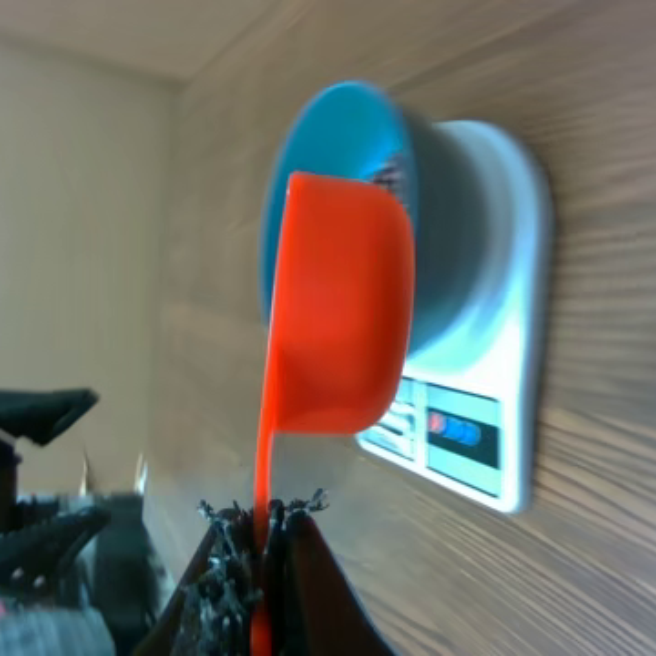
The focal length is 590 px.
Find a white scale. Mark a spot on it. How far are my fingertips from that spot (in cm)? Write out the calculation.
Where the fingertips would meet: at (280, 542), depth ≈ 9.5 cm
White scale: at (454, 429), depth ≈ 34.6 cm
Forward = object depth - fingertip depth = 34.6 - 9.5 = 25.1 cm
Right of the fingertips ≈ 10.2 cm
Down from the fingertips ≈ 2.6 cm
Straight-line distance = √(forward² + right² + down²) = √(25.1² + 10.2² + 2.6²) = 27.2 cm
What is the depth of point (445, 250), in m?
0.279
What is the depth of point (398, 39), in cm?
45.8
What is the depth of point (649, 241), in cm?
26.7
